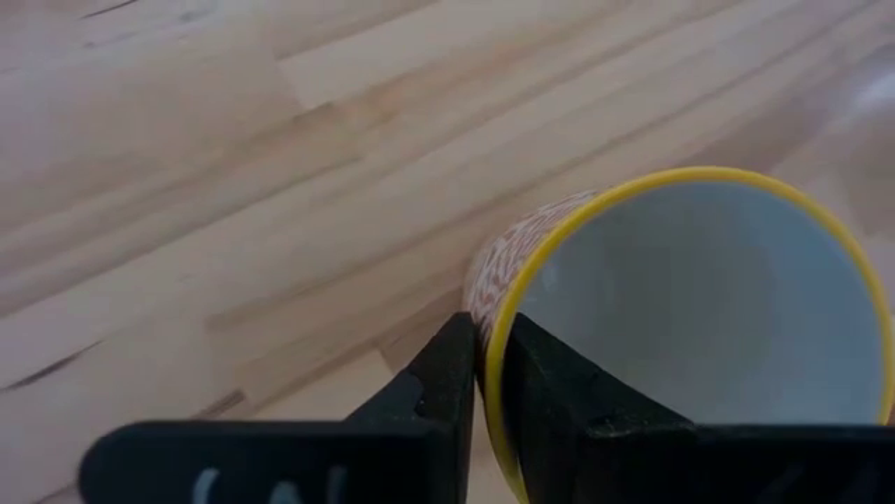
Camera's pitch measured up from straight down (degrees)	16 deg
